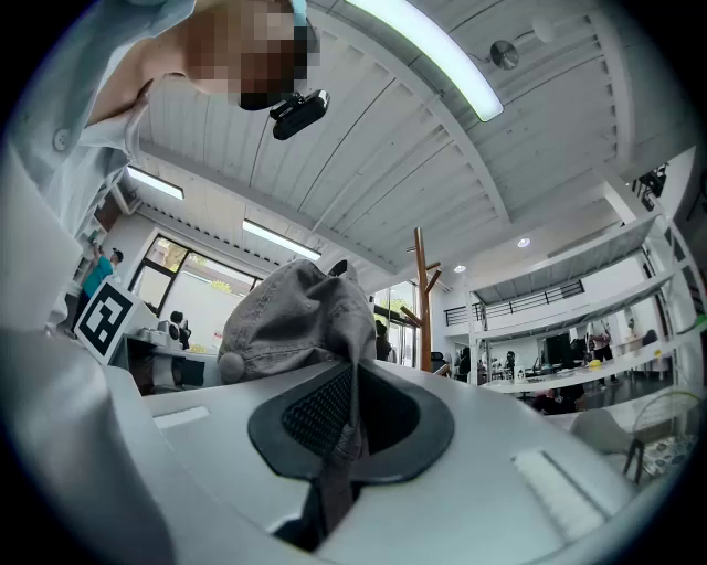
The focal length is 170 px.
**please estimate depth for point (271, 193)
Use feet.**
6.3 feet

**please estimate depth for point (476, 278)
Use feet.**
15.8 feet

**please estimate depth for point (217, 222)
Use feet.**
8.2 feet

**please estimate depth for point (477, 260)
Use feet.**
14.9 feet

**please estimate depth for point (487, 342)
Use feet.**
4.4 feet

**please estimate depth for point (240, 213)
Use feet.**
7.4 feet

